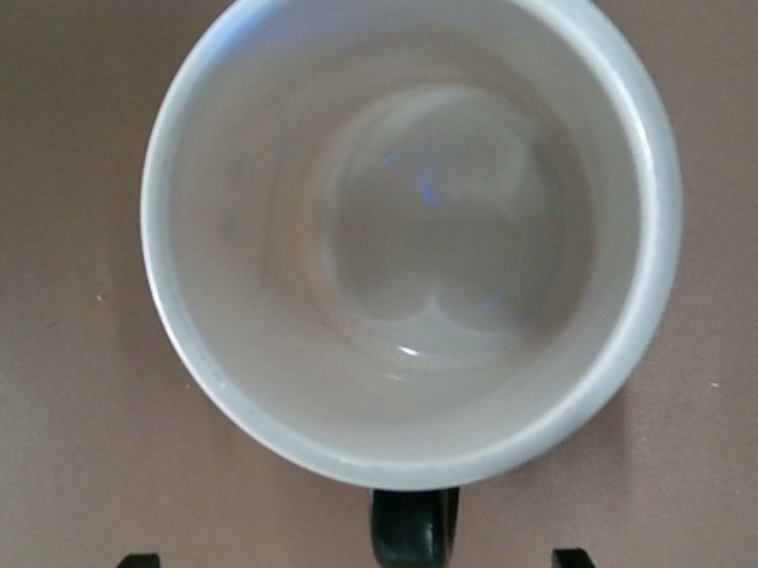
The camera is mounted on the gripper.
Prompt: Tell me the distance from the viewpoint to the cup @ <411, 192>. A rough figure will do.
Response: 8 inches

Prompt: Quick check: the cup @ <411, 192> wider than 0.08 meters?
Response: Yes

